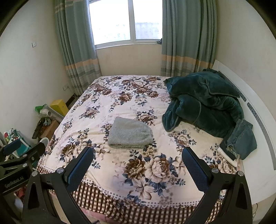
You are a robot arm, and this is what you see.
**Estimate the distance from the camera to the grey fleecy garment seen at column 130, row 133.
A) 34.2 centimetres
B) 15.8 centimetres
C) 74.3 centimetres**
C

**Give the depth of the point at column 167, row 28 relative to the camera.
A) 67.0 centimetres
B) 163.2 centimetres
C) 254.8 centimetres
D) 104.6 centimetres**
D

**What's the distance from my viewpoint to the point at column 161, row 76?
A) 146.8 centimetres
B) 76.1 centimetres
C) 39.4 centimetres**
A

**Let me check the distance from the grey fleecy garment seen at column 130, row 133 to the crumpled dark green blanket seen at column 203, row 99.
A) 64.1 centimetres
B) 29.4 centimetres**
A

